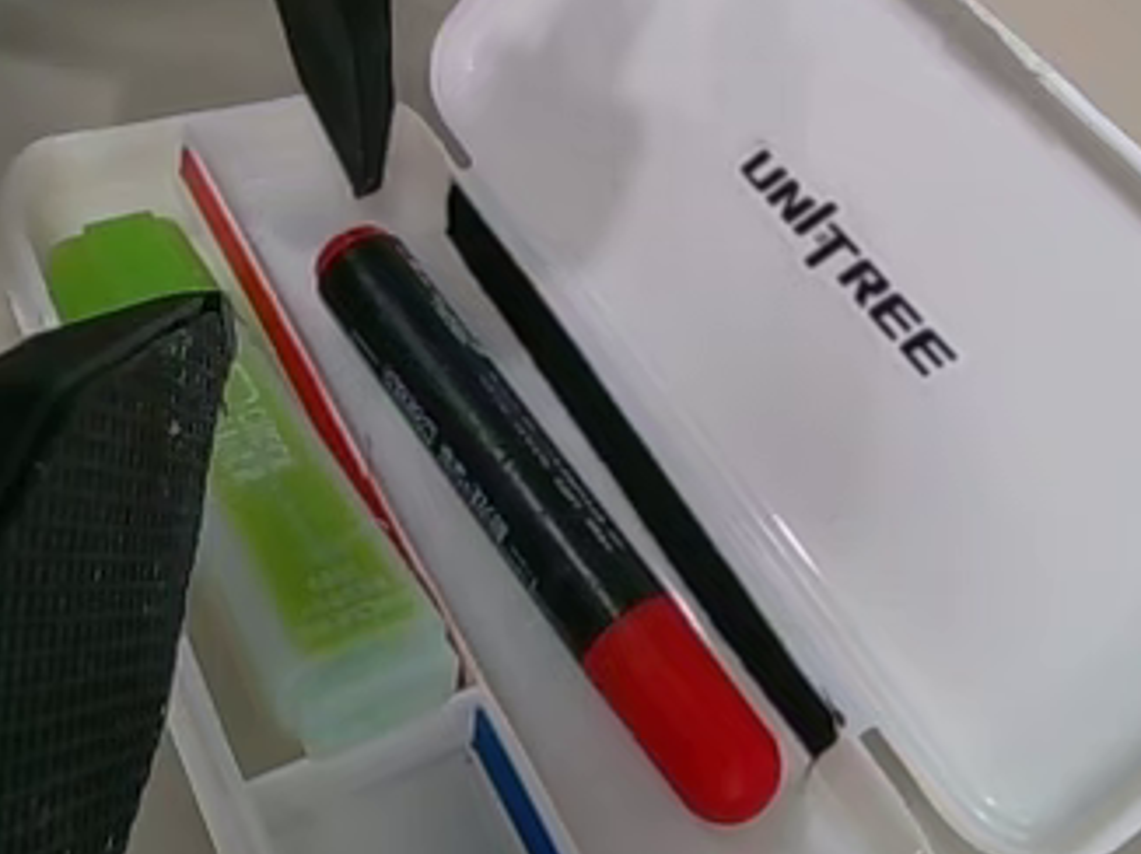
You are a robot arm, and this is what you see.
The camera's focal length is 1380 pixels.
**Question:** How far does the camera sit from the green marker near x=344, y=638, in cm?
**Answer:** About 20.0cm.

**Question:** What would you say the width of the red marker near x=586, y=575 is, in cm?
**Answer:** About 1.8cm.

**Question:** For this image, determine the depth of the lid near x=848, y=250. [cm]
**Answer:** About 23.5cm.

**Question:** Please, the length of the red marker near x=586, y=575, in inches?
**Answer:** About 5.0in.

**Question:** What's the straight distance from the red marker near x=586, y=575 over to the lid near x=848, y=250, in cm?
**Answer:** About 7.0cm.

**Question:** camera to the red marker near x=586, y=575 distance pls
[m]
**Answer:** About 0.225m.

